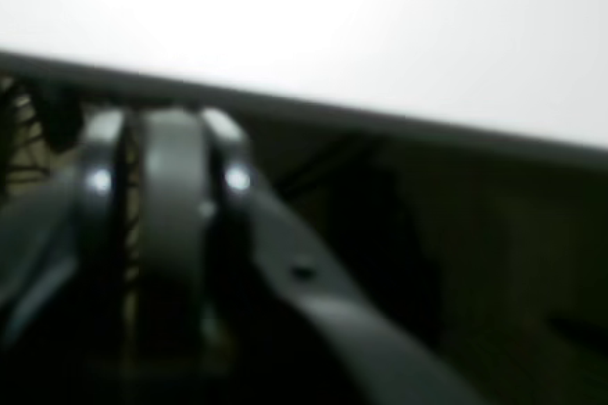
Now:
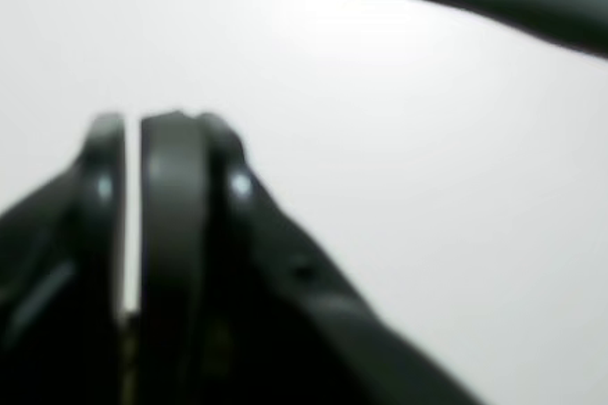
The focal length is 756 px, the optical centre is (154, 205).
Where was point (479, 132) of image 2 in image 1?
out of view
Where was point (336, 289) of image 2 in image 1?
on the gripper
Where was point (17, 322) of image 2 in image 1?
on the gripper
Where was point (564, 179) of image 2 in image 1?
out of view
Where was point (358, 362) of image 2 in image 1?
on the gripper
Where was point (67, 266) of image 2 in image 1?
on the gripper
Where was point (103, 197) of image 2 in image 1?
on the gripper
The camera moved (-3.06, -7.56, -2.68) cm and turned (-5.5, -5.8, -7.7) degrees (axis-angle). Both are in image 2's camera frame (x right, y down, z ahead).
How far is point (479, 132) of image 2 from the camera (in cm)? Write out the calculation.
Match in image 1: out of view, so can't triangulate
Estimated depth ≈ 16.1 cm
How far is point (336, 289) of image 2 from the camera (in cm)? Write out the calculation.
Match in image 1: it moves with the camera, so can't triangulate
Estimated depth ≈ 8.4 cm
